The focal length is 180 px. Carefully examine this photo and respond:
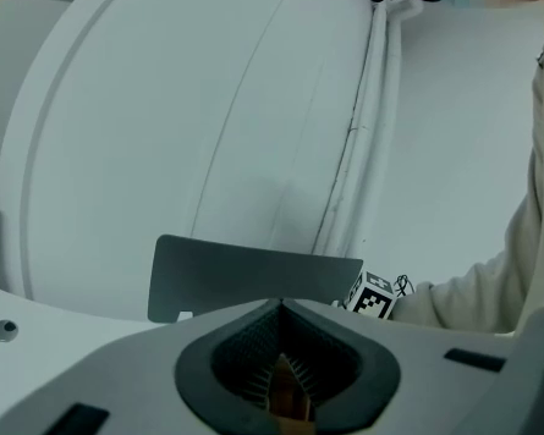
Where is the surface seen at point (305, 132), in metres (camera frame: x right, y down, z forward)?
(0.119, -0.311, 0.631)

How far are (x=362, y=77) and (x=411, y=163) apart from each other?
51.4 centimetres

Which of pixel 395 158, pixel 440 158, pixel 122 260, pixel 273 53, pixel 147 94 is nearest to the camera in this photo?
pixel 147 94

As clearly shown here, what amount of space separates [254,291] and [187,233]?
253mm

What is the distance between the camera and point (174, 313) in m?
0.41

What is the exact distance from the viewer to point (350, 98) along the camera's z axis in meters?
0.71

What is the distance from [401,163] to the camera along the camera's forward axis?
0.86 metres

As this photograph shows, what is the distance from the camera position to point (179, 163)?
447 mm

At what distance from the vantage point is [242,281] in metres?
0.49

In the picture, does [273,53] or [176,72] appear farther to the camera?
[273,53]

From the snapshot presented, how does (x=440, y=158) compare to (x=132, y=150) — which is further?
(x=440, y=158)

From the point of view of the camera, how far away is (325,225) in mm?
746

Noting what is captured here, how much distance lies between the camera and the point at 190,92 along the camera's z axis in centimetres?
41.1

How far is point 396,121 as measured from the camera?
90.0 cm

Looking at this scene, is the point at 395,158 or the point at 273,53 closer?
the point at 273,53

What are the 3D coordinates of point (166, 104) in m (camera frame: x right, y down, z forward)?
(-0.270, -0.286, 0.391)

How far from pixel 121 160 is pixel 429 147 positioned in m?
1.28

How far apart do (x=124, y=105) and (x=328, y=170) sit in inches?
28.12

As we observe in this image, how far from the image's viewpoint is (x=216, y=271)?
1.453ft

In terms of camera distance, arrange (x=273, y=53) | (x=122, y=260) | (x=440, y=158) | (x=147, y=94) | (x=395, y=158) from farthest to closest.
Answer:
(x=395, y=158)
(x=440, y=158)
(x=273, y=53)
(x=122, y=260)
(x=147, y=94)

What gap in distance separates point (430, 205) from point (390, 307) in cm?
77.9

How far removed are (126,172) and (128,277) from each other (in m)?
0.28

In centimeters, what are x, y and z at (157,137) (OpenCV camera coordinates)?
(-28.9, -19.9, 40.1)
